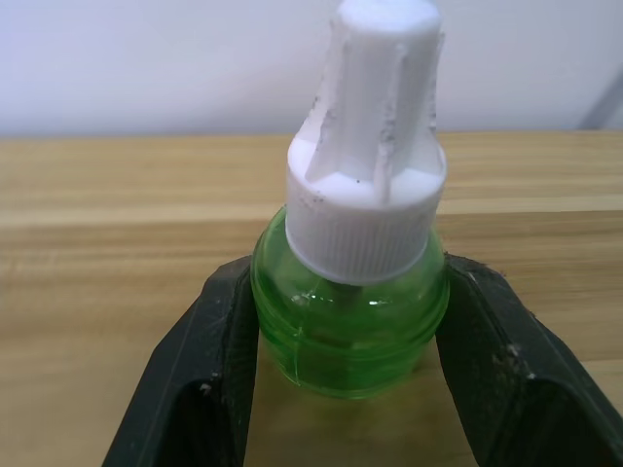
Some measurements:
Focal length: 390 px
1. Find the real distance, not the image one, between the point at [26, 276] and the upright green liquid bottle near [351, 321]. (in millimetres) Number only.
116
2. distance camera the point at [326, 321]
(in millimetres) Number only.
69
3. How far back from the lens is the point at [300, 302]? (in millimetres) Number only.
70
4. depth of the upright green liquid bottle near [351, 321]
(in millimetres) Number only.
69
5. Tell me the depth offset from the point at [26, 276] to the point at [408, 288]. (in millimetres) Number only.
-55
